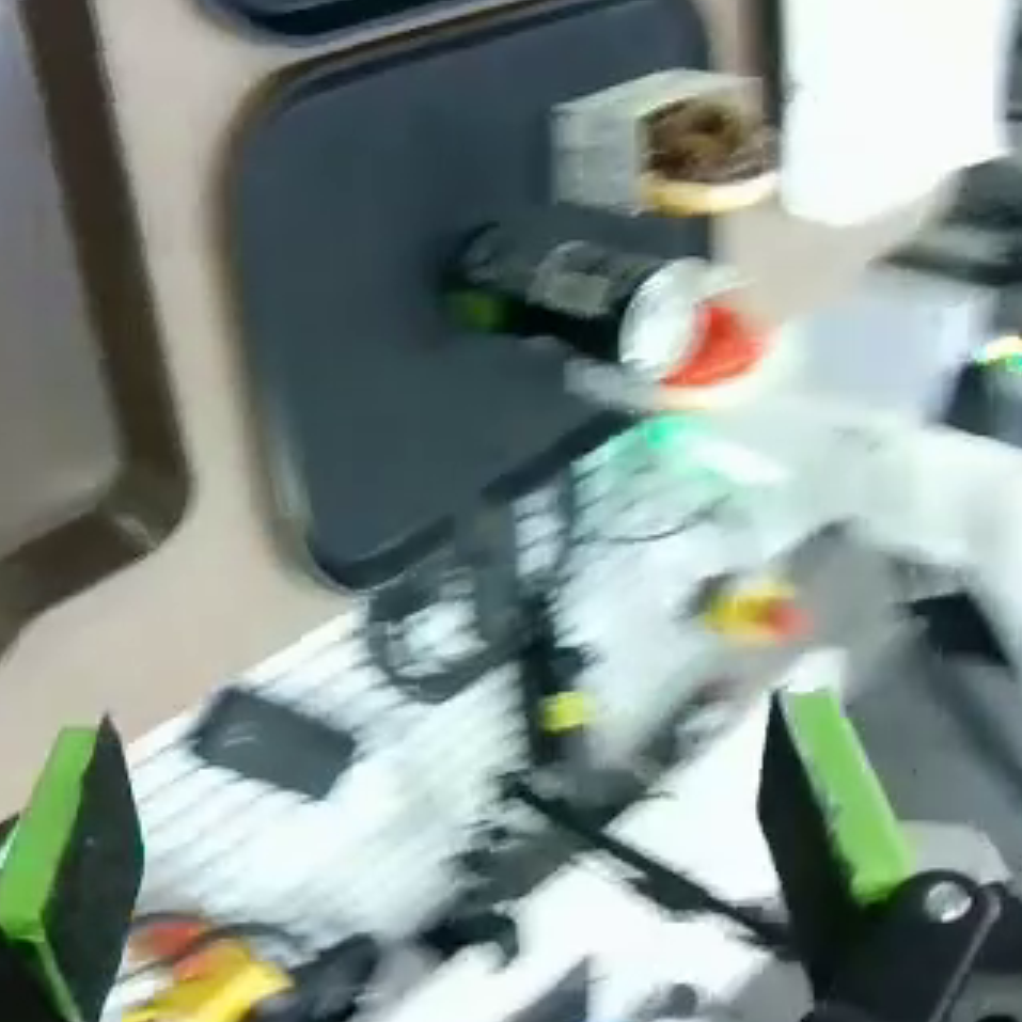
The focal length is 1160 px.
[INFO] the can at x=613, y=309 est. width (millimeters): 48
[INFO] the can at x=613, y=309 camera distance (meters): 0.491
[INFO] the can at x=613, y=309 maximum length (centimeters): 12.4
